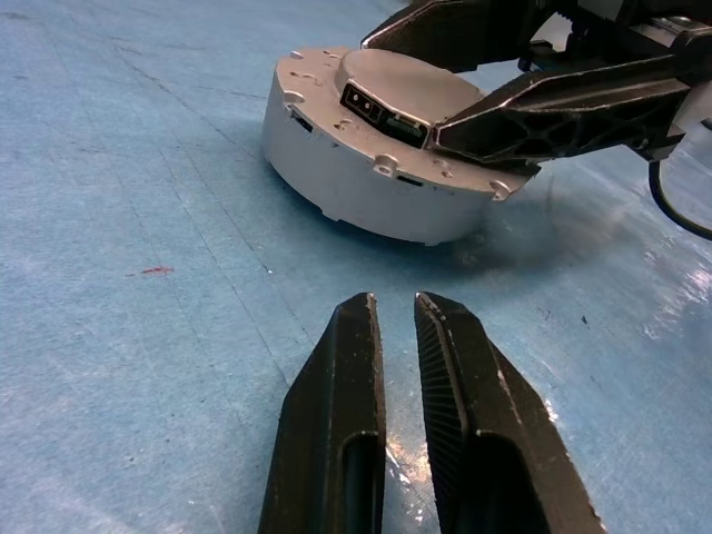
[INFO] closer to camera (the surface at (674, 352) vs the surface at (629, 428)): surface at (629, 428)
[INFO] closer to camera (the surface at (567, 367) vs the surface at (254, 327)): surface at (254, 327)
[INFO] closer to camera (the surface at (621, 422) vs the surface at (88, 250)): surface at (88, 250)
[INFO] Distance (the surface at (590, 424), the surface at (629, 428)) (inches): 0.6
[INFO] the surface at (590, 424) camera depth (inches): 5.0
[INFO] Distance (the surface at (621, 422), the surface at (88, 250)) (inches): 6.3
